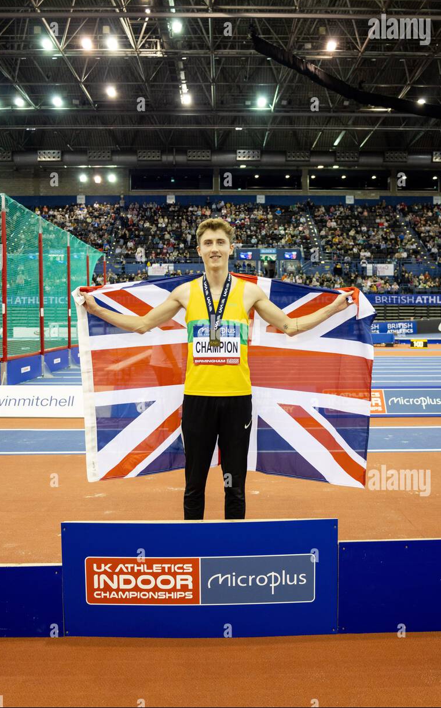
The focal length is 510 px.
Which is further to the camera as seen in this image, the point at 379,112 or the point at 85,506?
the point at 379,112

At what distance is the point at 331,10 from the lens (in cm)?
1711

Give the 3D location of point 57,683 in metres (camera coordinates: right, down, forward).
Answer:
(-0.76, 1.54, 2.39)

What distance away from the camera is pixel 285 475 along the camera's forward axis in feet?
12.6

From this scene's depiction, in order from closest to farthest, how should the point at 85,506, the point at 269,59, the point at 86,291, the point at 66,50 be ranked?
the point at 86,291
the point at 85,506
the point at 66,50
the point at 269,59

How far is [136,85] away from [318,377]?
26.4 meters

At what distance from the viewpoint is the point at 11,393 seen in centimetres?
872

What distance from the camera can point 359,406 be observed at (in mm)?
3778

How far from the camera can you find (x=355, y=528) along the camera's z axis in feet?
13.6

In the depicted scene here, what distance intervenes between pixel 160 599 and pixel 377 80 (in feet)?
96.4

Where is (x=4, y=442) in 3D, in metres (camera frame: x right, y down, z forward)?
(-3.07, 1.26, 7.29)

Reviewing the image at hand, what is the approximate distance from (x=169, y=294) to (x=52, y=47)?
21276 millimetres

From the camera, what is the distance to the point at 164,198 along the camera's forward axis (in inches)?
1451

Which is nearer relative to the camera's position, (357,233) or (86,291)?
(86,291)

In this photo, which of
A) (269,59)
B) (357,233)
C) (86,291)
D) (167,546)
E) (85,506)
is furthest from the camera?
(357,233)

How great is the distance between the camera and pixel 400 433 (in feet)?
25.3

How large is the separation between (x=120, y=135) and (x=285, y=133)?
10.6 meters

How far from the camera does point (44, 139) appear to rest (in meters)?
33.4

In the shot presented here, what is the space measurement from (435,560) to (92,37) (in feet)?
72.6

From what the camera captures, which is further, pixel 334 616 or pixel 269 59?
pixel 269 59

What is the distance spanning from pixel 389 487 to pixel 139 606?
340cm

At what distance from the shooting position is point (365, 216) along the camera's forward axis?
35407 millimetres

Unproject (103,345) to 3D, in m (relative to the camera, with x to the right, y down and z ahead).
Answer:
(-0.87, -0.06, 3.81)
